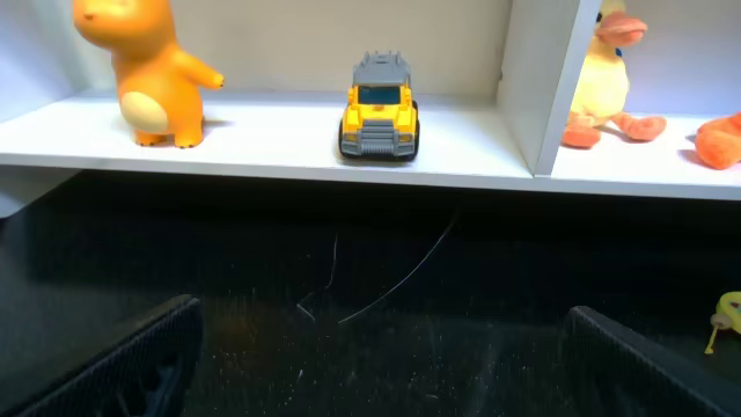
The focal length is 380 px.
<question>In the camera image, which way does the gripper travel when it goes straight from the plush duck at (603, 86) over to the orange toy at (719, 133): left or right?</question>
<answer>right</answer>
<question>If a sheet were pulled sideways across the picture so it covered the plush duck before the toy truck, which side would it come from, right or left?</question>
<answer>right</answer>
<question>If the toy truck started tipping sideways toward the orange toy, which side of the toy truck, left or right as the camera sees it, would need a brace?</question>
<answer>right</answer>
